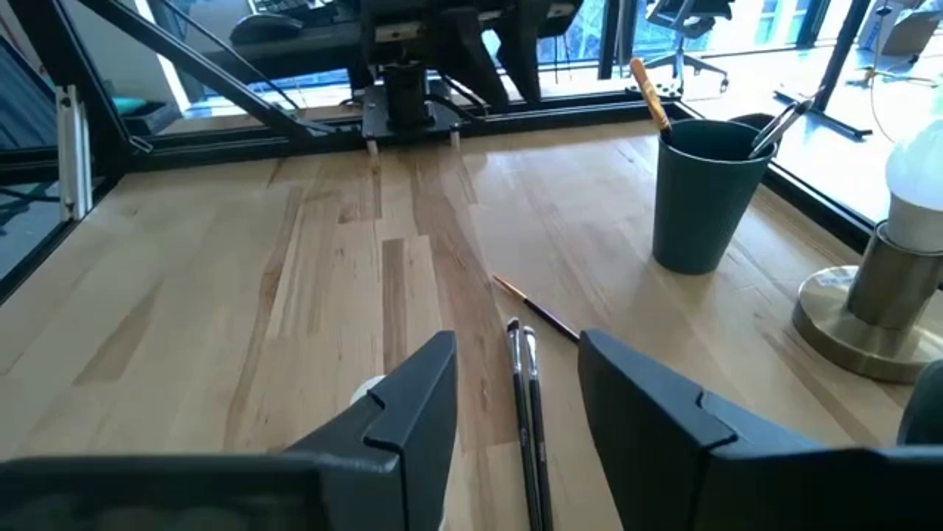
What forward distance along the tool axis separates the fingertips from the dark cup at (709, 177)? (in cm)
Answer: 23.8 cm
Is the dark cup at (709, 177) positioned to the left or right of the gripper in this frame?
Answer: right
